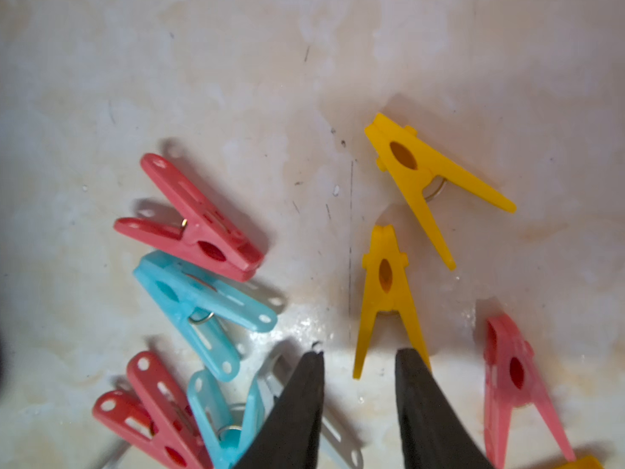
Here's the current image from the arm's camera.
Robot self-check: advance 3.1 cm in gripper direction; still short of the yellow clothespin located at (385,296)? Return a boolean.
False
